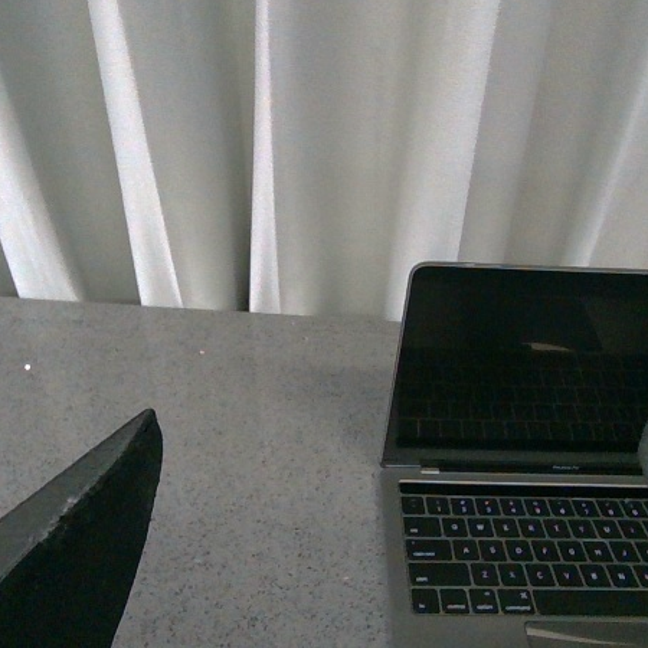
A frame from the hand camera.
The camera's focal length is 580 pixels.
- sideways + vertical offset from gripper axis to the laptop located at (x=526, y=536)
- right by 12.4 centimeters and down by 27.7 centimeters
